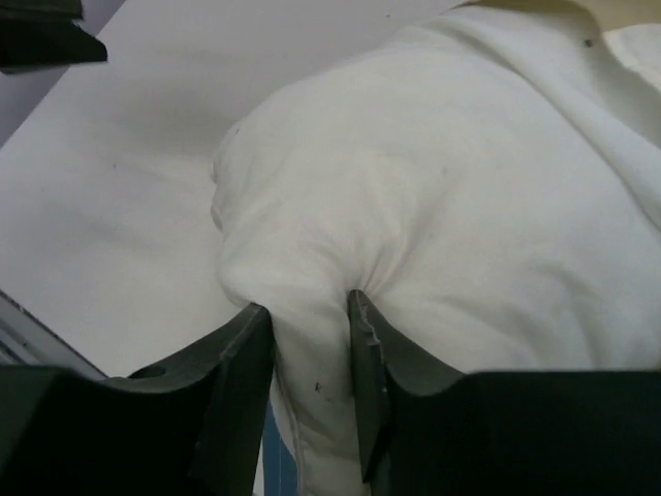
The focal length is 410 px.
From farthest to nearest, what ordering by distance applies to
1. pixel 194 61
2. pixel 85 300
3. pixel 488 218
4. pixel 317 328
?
pixel 194 61 > pixel 85 300 > pixel 488 218 > pixel 317 328

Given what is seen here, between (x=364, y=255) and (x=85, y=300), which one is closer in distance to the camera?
(x=364, y=255)

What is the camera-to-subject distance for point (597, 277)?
6.59 inches

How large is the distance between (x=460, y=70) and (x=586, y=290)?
11.8 centimetres

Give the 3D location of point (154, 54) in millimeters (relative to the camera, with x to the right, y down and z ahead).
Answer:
(-275, -312, 625)

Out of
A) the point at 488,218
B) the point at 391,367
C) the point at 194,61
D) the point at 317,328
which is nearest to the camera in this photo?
the point at 391,367

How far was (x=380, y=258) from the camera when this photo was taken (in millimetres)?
157

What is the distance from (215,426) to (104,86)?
0.723 meters

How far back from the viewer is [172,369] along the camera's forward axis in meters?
0.076

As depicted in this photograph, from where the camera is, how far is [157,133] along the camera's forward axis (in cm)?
54.6

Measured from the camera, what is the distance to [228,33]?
590mm

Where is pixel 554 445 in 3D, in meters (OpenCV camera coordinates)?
(0.017, 0.014, 0.030)

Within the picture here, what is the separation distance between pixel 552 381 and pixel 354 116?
17.1cm

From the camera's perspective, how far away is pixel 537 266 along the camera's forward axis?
16.3 centimetres

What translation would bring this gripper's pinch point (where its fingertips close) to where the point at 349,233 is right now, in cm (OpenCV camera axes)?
(1.3, -2.5, 0.5)

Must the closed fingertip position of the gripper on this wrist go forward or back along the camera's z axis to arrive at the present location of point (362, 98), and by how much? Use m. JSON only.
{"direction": "forward", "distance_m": 0.044}

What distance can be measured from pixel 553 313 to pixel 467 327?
0.039m

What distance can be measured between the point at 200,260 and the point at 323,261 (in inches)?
12.81

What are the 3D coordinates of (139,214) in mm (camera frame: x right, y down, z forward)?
(-235, -49, 495)

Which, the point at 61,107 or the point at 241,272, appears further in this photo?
the point at 61,107

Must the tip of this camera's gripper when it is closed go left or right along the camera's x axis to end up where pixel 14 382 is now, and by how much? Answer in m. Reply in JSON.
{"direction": "left", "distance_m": 0.020}

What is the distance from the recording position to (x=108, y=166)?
0.548 metres

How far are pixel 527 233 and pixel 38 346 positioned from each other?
52.2 centimetres

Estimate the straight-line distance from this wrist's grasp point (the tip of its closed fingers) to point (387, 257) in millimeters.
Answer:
33

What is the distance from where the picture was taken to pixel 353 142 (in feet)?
0.581

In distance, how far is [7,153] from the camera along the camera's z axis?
63.4cm

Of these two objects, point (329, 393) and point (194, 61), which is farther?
point (194, 61)
